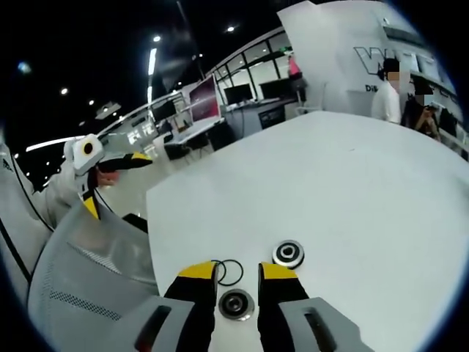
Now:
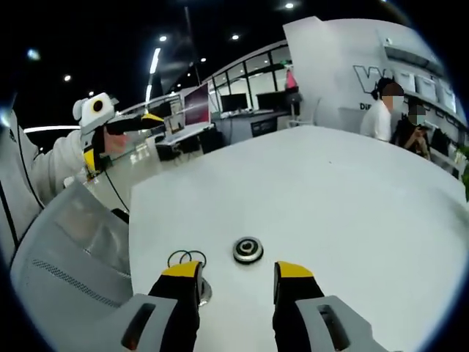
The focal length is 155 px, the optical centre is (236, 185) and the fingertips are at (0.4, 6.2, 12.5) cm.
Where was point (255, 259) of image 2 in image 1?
[296, 264]
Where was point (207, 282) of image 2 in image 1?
[250, 295]
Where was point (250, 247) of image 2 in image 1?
[292, 252]
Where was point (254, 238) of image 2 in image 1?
[294, 241]
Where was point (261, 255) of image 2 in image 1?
[302, 260]
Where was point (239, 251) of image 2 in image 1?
[280, 258]
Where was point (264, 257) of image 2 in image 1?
[304, 261]
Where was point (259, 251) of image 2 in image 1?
[301, 256]
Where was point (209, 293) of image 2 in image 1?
[252, 307]
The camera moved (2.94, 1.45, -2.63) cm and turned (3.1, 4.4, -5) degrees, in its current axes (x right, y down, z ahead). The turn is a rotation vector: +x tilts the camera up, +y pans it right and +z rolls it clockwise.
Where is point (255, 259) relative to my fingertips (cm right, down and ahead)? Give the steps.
Same point in image 1: (296, 264)
Lens distortion: too large to triangulate
Depth by eye ≈ 19.1 cm
Right of the camera ≈ 2.6 cm
Down from the camera ≈ 9.8 cm
From the fingertips = (right, down, depth) - fingertips = (2.6, 9.8, 19.1) - (0.4, 6.2, 12.5) = (2.2, 3.6, 6.6) cm
Is that point where the fingertips would close? no
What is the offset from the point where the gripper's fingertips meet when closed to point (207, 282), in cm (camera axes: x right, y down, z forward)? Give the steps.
Same point in image 1: (250, 295)
Lens distortion: too large to triangulate
Depth by eye ≈ 17.1 cm
Right of the camera ≈ -3.7 cm
Down from the camera ≈ 12.6 cm
From the fingertips = (right, down, depth) - fingertips = (-3.7, 12.6, 17.1) - (0.4, 6.2, 12.5) = (-4.1, 6.4, 4.6) cm
Is that point where the fingertips would close? no
